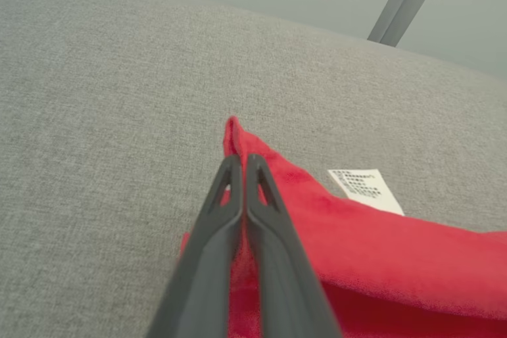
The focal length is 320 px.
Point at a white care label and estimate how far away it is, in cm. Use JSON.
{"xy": [365, 191], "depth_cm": 19.1}
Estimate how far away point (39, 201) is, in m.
0.145
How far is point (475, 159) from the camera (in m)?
0.239
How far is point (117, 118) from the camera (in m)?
0.189
